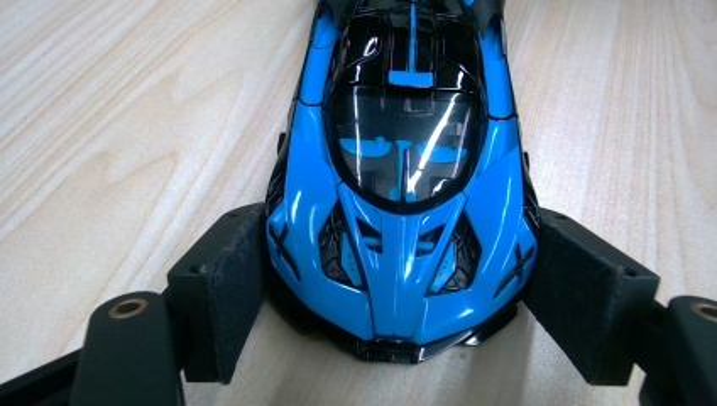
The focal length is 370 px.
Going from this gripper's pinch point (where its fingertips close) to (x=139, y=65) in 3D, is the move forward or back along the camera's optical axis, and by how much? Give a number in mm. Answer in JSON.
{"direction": "forward", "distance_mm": 29}

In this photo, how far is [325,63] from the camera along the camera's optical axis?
97mm

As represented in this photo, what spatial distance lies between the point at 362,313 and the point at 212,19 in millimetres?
138

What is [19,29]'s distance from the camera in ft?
0.492

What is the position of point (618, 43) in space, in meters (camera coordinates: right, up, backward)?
(0.106, 0.065, -0.149)

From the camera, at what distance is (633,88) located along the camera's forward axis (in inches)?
5.44

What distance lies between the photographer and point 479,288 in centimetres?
8.6

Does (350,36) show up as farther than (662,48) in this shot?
No

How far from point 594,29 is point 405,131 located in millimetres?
123

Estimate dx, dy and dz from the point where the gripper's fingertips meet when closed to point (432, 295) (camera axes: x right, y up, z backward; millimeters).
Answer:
(8, -14, 28)

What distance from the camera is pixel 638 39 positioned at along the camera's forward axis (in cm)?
15.0

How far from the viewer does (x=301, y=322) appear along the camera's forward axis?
9.3cm

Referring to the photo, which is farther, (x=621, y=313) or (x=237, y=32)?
(x=237, y=32)

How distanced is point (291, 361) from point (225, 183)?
0.194ft

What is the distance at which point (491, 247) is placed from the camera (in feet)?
0.286

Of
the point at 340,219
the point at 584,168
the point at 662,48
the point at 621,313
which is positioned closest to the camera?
the point at 621,313

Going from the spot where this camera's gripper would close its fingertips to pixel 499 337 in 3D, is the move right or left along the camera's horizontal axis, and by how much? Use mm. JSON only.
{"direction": "right", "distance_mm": 29}

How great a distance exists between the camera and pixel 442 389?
0.307 ft

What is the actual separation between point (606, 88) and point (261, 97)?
130 mm

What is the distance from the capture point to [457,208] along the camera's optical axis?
3.59 inches

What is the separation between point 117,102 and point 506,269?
142mm

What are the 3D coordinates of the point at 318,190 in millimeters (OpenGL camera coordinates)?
(-9, 3, -83)

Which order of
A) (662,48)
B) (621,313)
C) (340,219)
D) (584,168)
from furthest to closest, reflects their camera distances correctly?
(662,48) > (584,168) > (340,219) > (621,313)

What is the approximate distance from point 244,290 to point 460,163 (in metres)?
0.057

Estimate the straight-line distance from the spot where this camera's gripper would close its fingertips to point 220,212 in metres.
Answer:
0.053

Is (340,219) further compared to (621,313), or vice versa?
(340,219)

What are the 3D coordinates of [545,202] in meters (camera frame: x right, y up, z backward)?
(0.060, 0.000, -0.117)
